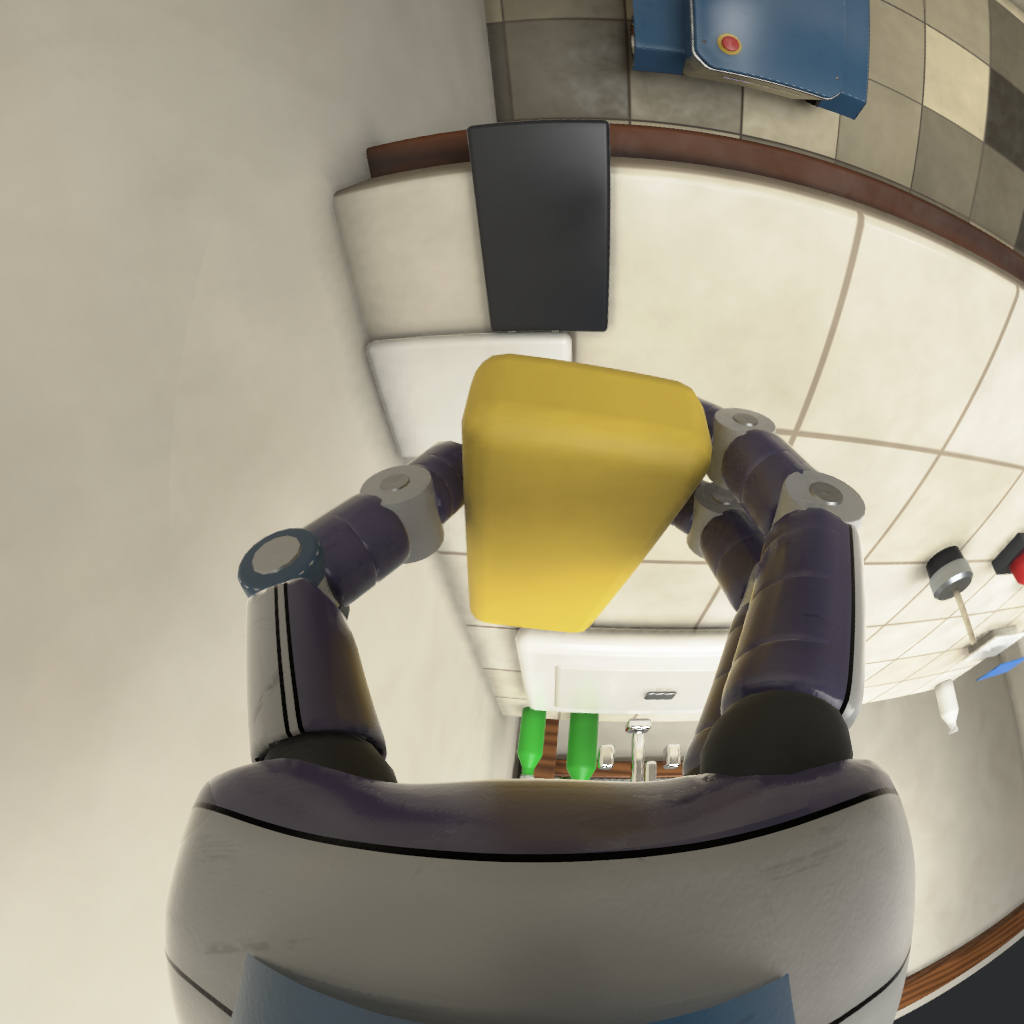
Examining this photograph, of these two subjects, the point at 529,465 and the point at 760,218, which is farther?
the point at 760,218

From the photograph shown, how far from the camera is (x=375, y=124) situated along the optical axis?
0.893 feet

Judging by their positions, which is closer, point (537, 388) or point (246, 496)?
point (537, 388)

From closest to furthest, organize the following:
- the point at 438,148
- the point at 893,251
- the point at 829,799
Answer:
the point at 829,799
the point at 893,251
the point at 438,148

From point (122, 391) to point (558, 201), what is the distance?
266mm

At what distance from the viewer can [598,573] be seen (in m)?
0.128

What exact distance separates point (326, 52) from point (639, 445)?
0.378 m

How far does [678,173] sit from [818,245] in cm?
11.7

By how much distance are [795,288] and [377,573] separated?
34.3 centimetres

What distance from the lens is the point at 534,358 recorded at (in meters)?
0.092

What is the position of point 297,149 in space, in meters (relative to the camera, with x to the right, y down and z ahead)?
(-0.139, -0.236, 0.190)

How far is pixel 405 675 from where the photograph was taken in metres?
0.452

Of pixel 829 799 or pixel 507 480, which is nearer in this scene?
pixel 829 799

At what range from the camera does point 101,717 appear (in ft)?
0.341

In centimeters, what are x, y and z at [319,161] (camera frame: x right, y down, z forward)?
(-13.5, -24.6, 21.6)

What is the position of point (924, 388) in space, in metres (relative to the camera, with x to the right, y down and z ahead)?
(0.400, -0.120, 0.277)

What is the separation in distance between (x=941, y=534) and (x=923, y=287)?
41.7cm

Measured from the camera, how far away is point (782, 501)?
0.071 meters

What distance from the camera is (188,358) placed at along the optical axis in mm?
155

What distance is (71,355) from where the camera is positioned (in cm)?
9.2

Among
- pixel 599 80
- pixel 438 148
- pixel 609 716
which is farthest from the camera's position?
pixel 609 716

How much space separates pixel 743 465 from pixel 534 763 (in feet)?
3.775

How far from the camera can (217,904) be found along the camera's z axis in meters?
0.020
